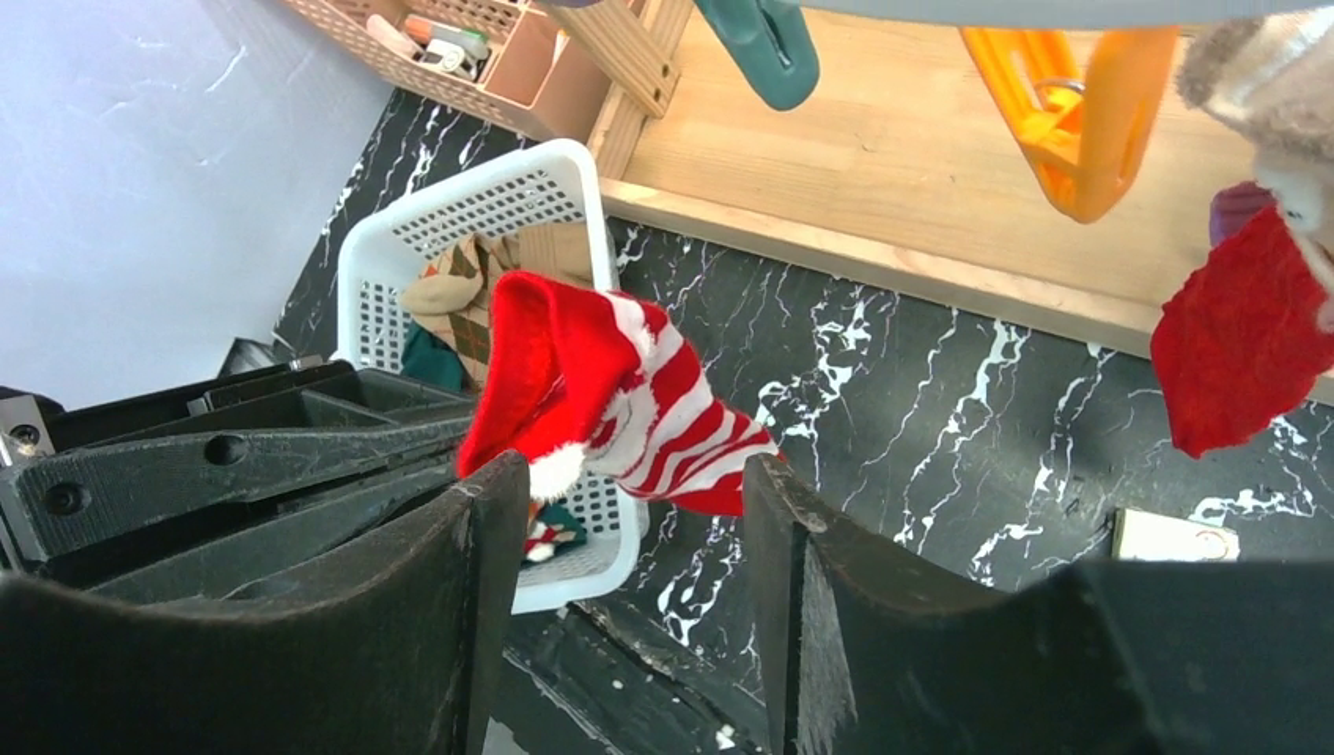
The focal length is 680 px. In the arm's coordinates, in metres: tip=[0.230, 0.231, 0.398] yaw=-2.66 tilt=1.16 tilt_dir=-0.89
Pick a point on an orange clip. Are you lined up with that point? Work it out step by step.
Orange clip: pixel (1076, 117)
Going straight down, the gripper lands at: (875, 526)
Error right in the picture: about 0.092 m
Error up in the picture: about 0.052 m
Picture right, in the arm's axes = (cos(yaw), sin(yaw)) = (cos(-2.66), sin(-2.66)) = (-0.886, -0.463)
Picture up, in the arm's axes = (-sin(yaw), cos(yaw)) = (0.463, -0.886)
Move = error right * picture right + error up * picture up = 0.092 * (-0.886, -0.463) + 0.052 * (0.463, -0.886) = (-0.057, -0.089) m
New position = tip + move = (0.230, 0.231) + (-0.057, -0.089) = (0.173, 0.142) m
Distance to move = sqrt((-0.057)^2 + (-0.089)^2) = 0.106 m
Lined up (within 0.02 m)? 0.106 >= 0.02, so no
